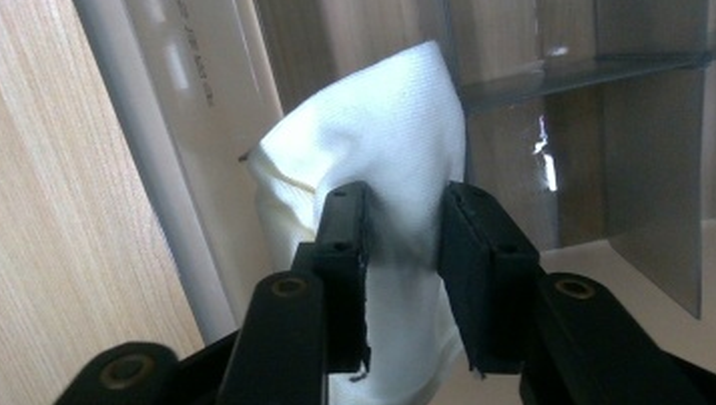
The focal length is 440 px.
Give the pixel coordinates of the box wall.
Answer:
[187,111]

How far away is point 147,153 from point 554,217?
0.483 ft

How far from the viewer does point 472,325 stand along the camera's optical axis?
0.282 feet

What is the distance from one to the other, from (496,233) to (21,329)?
0.209m

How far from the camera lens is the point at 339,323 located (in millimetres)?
79

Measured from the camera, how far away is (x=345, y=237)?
82 mm

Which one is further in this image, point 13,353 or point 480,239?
point 13,353

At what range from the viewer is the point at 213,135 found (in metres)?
0.103

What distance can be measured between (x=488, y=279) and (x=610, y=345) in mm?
23

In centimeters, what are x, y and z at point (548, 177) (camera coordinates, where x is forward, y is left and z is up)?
(16.5, -7.3, 1.0)

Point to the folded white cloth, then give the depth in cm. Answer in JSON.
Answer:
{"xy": [380, 149], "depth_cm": 11.1}

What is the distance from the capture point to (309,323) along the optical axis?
65 millimetres

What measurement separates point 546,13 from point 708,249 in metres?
0.105

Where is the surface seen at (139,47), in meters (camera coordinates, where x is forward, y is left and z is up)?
(0.078, 0.039, 0.028)

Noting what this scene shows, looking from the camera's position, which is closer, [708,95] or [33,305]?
[708,95]

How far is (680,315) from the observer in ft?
0.427

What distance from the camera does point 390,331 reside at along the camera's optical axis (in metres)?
0.124

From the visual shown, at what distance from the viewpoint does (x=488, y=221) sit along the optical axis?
8.9 cm

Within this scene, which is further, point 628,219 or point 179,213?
point 628,219
